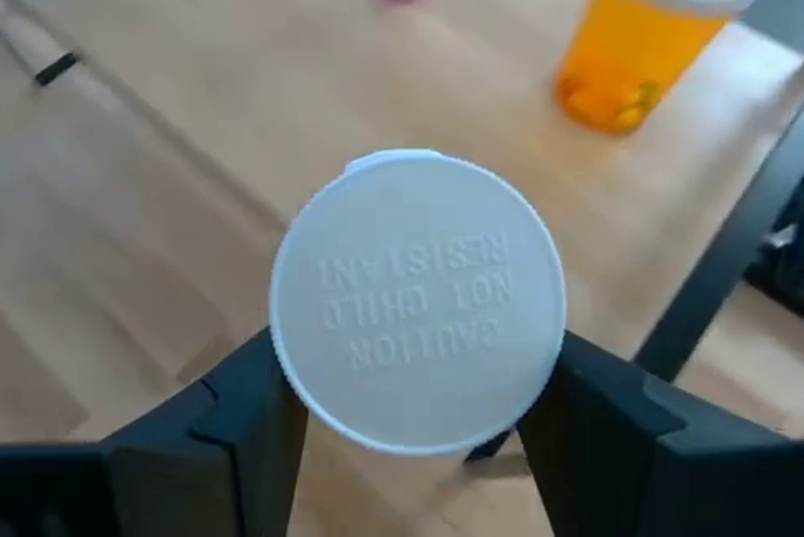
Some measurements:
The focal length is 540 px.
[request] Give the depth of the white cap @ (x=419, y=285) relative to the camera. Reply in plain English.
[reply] Along the camera's viewing axis, the white cap @ (x=419, y=285) is 79 millimetres out.
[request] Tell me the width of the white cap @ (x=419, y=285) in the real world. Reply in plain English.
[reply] The physical width of the white cap @ (x=419, y=285) comes out to 44 millimetres.
